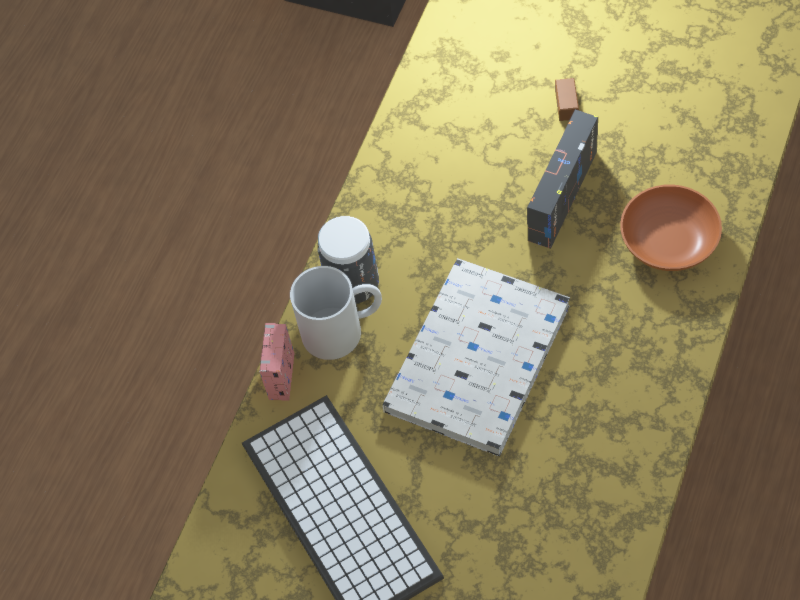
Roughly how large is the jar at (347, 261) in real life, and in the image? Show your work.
Actual span: about 9.8 cm
Edges: (339, 217), (352, 287)
Span in the image = sqrt((352 - 339)^2 + (287 - 217)^2) = 71 px
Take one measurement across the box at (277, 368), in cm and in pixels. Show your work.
Actual span: about 10.4 cm
Edges: (277, 324), (277, 399)
Span in the image = 399 - 324 = 75 px
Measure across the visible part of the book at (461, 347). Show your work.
Actual span: about 17.2 cm
Edges: (421, 329), (534, 381)
Span in the image = sqrt((534 - 421)^2 + (381 - 329)^2) = 124 px
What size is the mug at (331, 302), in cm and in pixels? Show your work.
Actual span: about 11.9 cm
Edges: (308, 351), (345, 276)
Span in the image = sqrt((345 - 308)^2 + (351 - 276)^2) = 84 px
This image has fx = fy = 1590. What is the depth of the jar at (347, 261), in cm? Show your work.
Depth = focal length * actual span / span in the image = 1590 * 9.8 / 71 = 219.5 cm
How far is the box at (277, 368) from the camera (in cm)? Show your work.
Depth = focal length * actual span / span in the image = 1590 * 10.4 / 75 = 220.5 cm
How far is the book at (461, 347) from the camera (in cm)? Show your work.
Depth = focal length * actual span / span in the image = 1590 * 17.2 / 124 = 220.5 cm
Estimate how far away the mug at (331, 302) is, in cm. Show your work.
Depth = focal length * actual span / span in the image = 1590 * 11.9 / 84 = 225.2 cm
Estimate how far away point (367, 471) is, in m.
2.062
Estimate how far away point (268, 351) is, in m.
2.087
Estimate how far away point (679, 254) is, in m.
2.202
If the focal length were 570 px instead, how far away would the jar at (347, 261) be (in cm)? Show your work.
Depth = focal length * actual span / span in the image = 570 * 9.8 / 71 = 78.7 cm
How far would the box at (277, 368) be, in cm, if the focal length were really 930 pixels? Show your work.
Depth = focal length * actual span / span in the image = 930 * 10.4 / 75 = 129.0 cm
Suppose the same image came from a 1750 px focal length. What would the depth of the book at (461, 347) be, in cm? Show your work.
Depth = focal length * actual span / span in the image = 1750 * 17.2 / 124 = 242.7 cm
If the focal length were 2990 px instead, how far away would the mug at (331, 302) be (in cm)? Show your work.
Depth = focal length * actual span / span in the image = 2990 * 11.9 / 84 = 423.6 cm
